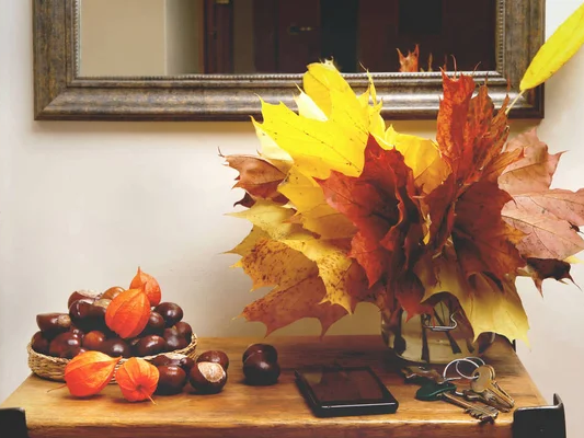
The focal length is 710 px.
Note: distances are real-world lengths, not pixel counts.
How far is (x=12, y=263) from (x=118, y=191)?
23 cm

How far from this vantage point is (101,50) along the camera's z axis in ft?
4.03

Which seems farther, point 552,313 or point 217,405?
point 552,313

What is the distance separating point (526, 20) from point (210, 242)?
0.67 meters

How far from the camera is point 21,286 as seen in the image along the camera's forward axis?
4.18 feet

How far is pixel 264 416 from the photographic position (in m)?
0.86

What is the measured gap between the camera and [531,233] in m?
0.90

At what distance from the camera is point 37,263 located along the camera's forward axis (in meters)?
1.28

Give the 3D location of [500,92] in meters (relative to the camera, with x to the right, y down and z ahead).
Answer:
(0.36, -0.22, 1.21)

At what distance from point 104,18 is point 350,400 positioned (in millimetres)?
781

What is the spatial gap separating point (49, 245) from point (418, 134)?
0.69 metres

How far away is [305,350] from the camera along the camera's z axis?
114 centimetres

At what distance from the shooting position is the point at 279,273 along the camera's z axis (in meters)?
0.95

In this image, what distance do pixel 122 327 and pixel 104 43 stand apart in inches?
20.9

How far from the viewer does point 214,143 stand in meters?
1.26

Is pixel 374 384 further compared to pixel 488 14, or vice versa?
pixel 488 14

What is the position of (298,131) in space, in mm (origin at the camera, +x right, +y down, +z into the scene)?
(8, -109, 884)

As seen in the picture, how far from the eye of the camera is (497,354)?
1091mm

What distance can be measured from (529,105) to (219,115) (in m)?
0.53

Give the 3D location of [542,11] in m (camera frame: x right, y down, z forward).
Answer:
(0.43, -0.35, 1.20)

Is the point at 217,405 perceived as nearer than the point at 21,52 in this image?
Yes
